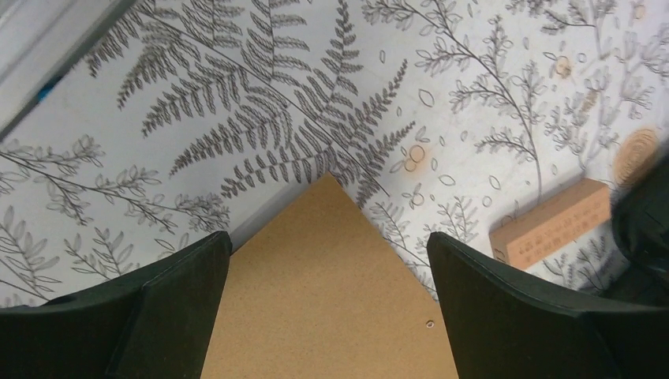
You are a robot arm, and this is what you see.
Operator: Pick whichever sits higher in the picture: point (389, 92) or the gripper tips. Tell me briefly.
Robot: In the picture, point (389, 92) appears higher than the gripper tips.
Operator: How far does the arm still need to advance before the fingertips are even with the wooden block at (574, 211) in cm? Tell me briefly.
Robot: 3.5 centimetres more.
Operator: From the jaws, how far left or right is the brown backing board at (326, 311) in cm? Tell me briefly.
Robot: 0.3 centimetres to the left, more or less.
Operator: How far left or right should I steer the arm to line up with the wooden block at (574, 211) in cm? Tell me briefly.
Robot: Probably 14.0 centimetres to the right.
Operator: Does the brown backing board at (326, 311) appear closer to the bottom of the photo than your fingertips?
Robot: Yes.
